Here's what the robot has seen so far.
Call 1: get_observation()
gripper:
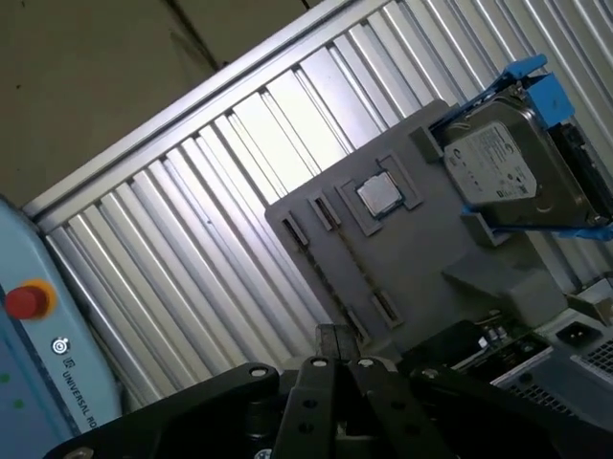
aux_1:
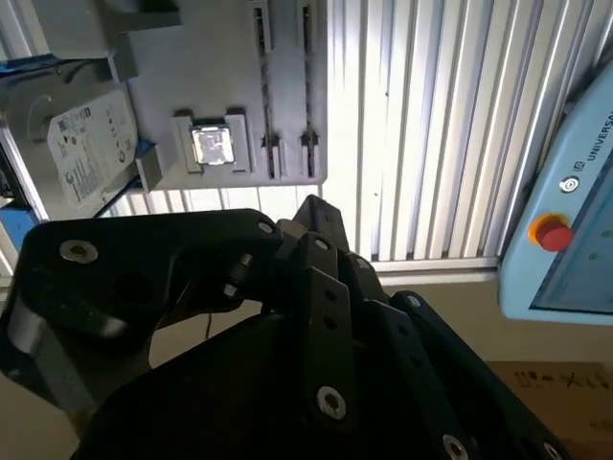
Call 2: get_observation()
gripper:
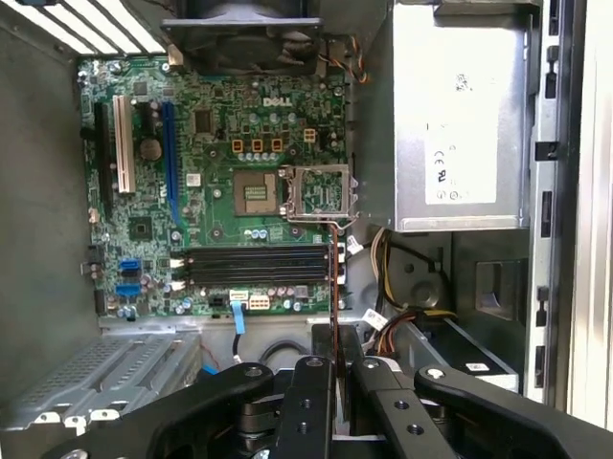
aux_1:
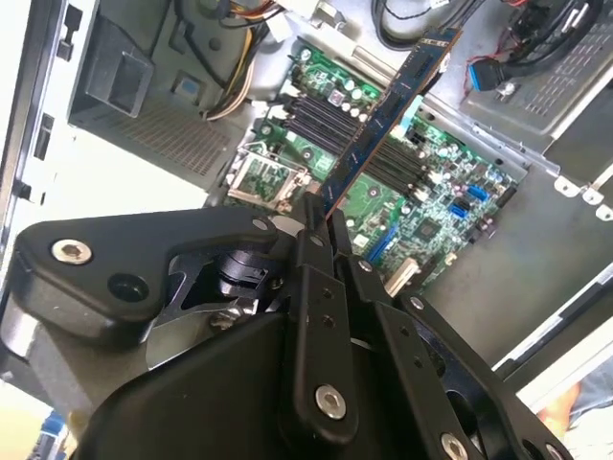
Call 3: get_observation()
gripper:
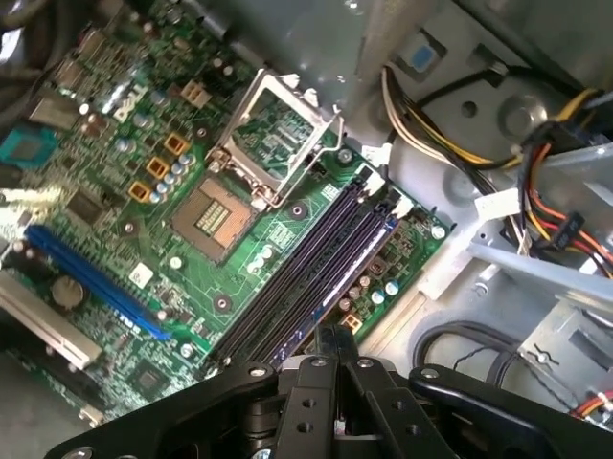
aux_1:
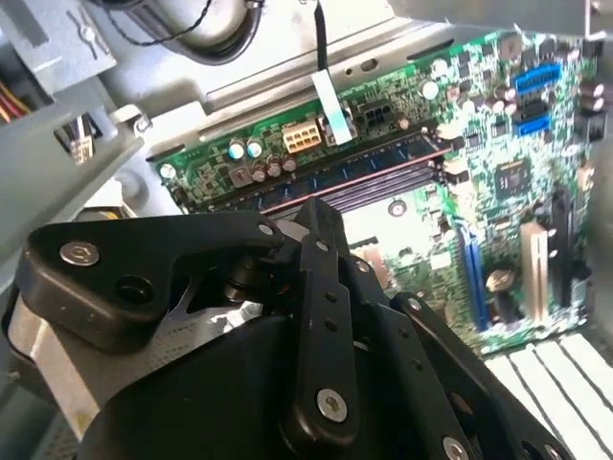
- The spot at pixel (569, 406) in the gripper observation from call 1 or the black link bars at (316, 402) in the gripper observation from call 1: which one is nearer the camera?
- the black link bars at (316, 402) in the gripper observation from call 1
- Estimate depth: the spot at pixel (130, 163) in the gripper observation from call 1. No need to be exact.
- 37 cm
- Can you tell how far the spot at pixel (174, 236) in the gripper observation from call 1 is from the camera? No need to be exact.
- 38 cm
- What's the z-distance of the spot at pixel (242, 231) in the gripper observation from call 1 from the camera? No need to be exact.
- 38 cm
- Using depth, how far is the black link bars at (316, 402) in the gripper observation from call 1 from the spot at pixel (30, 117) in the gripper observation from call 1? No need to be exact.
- 145 cm
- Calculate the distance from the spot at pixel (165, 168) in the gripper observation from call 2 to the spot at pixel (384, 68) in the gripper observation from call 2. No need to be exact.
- 22 cm
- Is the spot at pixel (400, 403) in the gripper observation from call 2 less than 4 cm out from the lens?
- no
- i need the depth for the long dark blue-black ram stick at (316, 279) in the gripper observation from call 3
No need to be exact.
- 23 cm
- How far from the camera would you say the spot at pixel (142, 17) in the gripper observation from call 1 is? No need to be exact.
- 114 cm
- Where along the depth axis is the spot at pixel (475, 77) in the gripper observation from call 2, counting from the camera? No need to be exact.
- 22 cm
